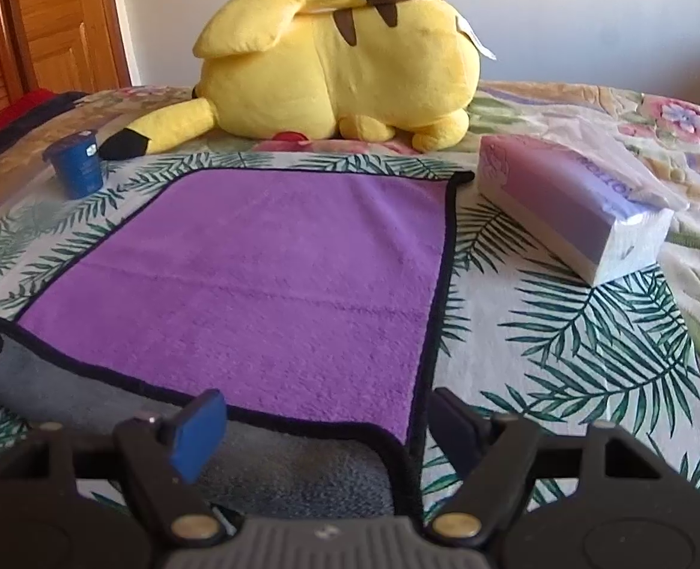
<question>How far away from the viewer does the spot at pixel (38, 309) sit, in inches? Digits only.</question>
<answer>10</answer>
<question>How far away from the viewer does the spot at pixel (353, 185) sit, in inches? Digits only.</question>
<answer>15</answer>
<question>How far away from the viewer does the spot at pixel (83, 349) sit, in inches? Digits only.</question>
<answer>9</answer>
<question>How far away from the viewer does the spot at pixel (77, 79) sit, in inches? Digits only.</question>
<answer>52</answer>
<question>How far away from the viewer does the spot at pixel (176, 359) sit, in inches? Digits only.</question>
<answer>9</answer>
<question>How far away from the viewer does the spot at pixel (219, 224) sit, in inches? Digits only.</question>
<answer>14</answer>
